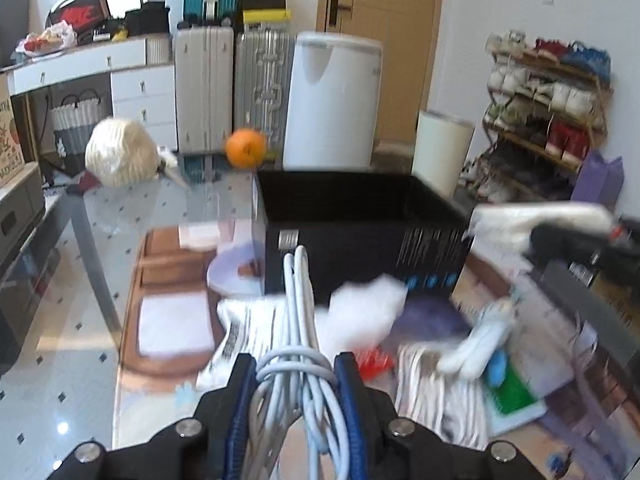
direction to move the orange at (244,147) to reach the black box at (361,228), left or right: right
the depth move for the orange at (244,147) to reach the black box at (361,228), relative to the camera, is closer
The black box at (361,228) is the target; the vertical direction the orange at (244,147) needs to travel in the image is down.
